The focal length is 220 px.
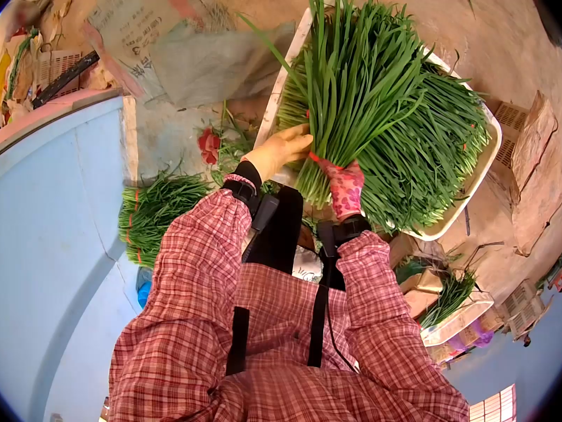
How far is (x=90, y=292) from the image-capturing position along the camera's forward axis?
739 millimetres

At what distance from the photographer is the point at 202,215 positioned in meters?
0.30

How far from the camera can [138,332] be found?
165 mm

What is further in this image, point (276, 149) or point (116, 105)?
point (116, 105)

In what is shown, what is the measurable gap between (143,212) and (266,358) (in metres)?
0.94

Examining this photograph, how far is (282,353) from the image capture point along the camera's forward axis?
353 millimetres

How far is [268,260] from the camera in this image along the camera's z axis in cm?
60.8

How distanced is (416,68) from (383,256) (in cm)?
37.4

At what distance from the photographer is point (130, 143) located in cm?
83.1

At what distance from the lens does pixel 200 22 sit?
1.666 feet

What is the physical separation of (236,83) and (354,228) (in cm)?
63.0

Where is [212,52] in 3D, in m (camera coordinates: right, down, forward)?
(-0.231, -0.543, 0.572)

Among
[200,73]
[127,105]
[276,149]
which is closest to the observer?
[276,149]

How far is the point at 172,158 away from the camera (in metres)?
0.88

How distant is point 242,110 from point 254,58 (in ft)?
0.71

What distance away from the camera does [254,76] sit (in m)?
0.65

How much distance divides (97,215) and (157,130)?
1.686 feet

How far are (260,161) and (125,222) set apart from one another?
39.30 inches

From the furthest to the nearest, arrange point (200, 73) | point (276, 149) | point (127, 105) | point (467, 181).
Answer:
point (127, 105), point (200, 73), point (467, 181), point (276, 149)

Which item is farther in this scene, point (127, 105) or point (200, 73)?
point (127, 105)

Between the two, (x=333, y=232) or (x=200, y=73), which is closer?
(x=333, y=232)

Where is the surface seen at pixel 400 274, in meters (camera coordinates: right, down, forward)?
(0.558, 0.299, 0.877)

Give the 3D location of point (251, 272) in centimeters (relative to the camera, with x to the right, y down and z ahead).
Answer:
(-6.9, 14.4, 48.8)
